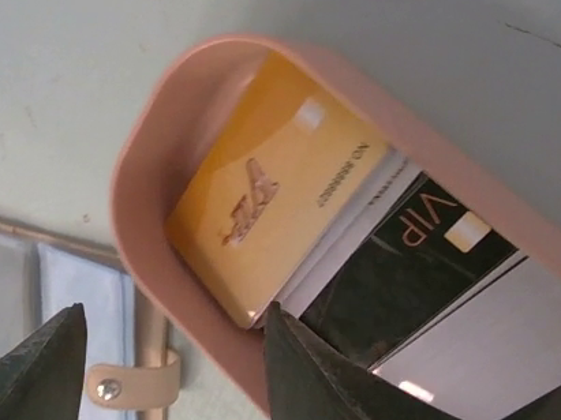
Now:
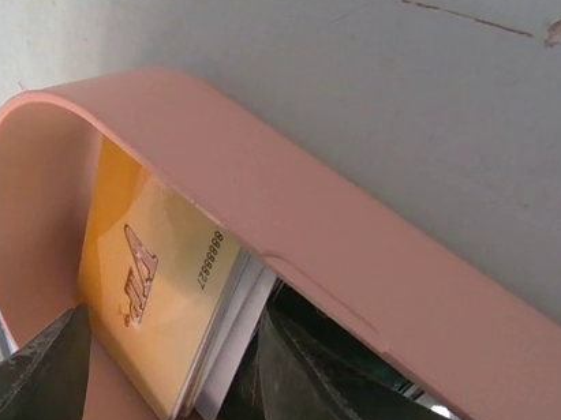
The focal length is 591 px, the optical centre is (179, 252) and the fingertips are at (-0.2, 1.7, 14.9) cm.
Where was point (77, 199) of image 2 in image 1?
[191, 139]
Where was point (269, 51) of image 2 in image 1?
[393, 45]
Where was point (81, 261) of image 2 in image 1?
[185, 191]
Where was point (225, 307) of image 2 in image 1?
[327, 233]
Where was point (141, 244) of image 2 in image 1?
[263, 174]
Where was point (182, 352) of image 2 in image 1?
[279, 266]
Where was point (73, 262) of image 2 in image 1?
[171, 193]
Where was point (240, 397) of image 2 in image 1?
[330, 303]
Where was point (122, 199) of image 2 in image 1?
[258, 135]
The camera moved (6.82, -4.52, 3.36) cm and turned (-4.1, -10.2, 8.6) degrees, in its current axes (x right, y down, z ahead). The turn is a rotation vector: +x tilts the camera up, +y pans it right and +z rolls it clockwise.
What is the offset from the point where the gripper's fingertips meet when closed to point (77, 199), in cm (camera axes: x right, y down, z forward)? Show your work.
In image 1: (191, 139)
Lens distortion: small
Without the rotation = (191, 139) rotated by (4.1, 10.2, -8.6) degrees = (277, 84)
Shift in x = 277 - 77 = 200 px
Pixels from centre = 277 - 179 = 98 px
Depth = (focal length * move right - pixels from centre * move ahead) / shift = (591 * 6.82 - 98 * 3.36) / 200 = (4030.62 - 329.28) / 200 = 3701.34 / 200 = 18.5 cm
Right of the camera = (x - centre x) * depth / focal length = (77 - 179) * 18.5 / 591 = -3.2 cm
Down from the camera = (y - centre y) * depth / focal length = (199 - 252) * 18.5 / 591 = -1.7 cm
From the fingertips = (right, down, depth) - fingertips = (-3.2, -1.7, 18.5) - (-0.2, 1.7, 14.9) = (-3.0, -3.4, 3.6) cm
Between the fingers? no
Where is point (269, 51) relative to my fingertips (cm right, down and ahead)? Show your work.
In image 1: (393, 45)
Lens distortion: small
Without the rotation = (393, 45) rotated by (4.1, 10.2, -8.6) degrees = (488, -65)
Shift in x = 488 - 269 = 219 px
Pixels from centre = 488 - 179 = 309 px
Depth = (focal length * move right - pixels from centre * move ahead) / shift = (591 * 6.82 - 309 * 3.36) / 219 = (4030.62 - 1038.24) / 219 = 2992.38 / 219 = 13.7 cm
Right of the camera = (x - centre x) * depth / focal length = (269 - 179) * 13.7 / 591 = 2.1 cm
Down from the camera = (y - centre y) * depth / focal length = (51 - 252) * 13.7 / 591 = -4.7 cm
From the fingertips = (right, down, depth) - fingertips = (2.1, -4.7, 13.7) - (-0.2, 1.7, 14.9) = (2.3, -6.4, -1.2) cm
Between the fingers? no
